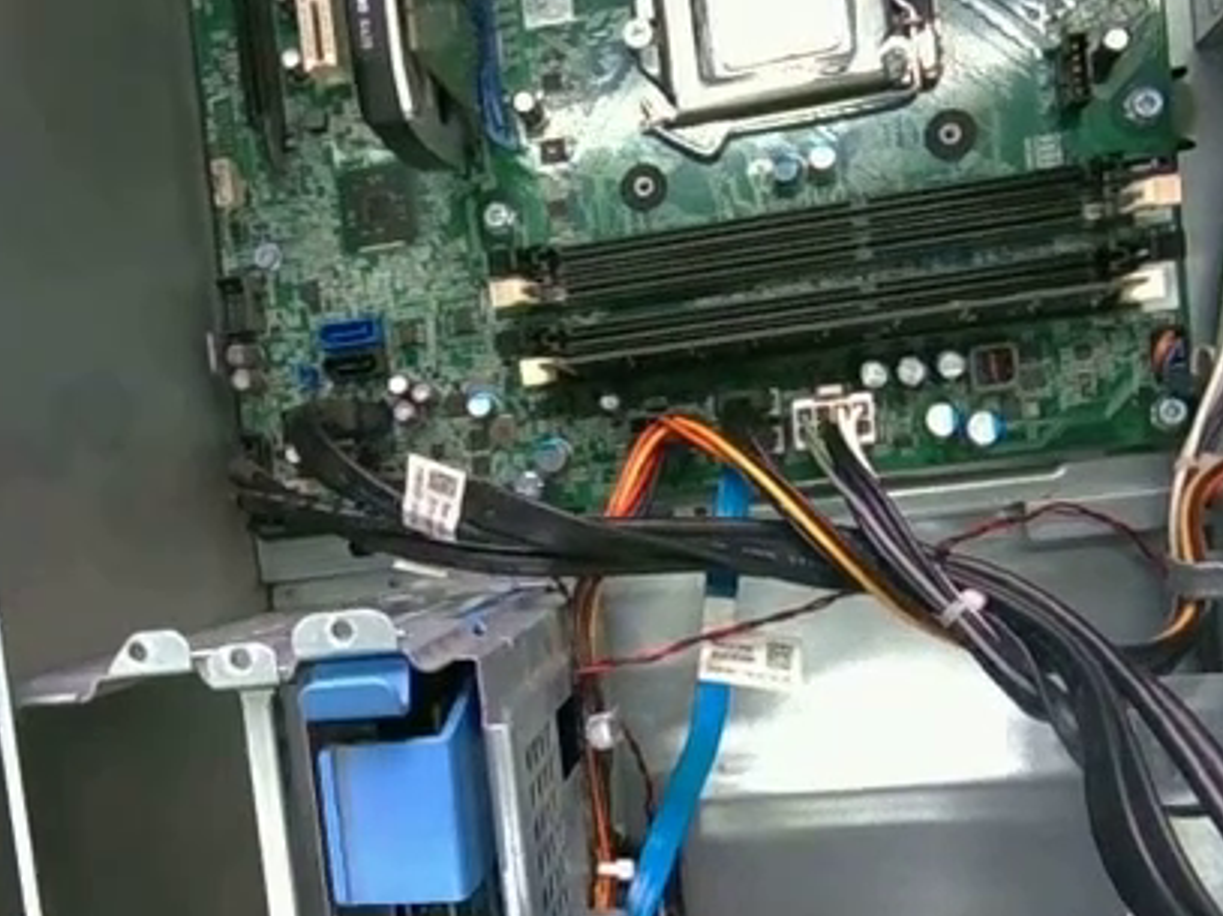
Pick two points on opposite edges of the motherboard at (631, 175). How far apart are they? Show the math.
Physical size ≈ 24.2 cm
Edges: (211, 175), (1176, 175)
Size in the image = 1176 - 211 = 965 px
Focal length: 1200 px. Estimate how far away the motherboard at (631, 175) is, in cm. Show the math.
Depth = focal length · physical size / size in the image = 1200 · 24.2 / 965 = 30.1 cm
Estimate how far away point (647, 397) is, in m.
0.29
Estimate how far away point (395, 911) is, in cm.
19.6
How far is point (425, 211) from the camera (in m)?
0.32
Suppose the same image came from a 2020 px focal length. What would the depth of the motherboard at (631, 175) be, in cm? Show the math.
Depth = focal length · physical size / size in the image = 2020 · 24.2 / 965 = 50.7 cm
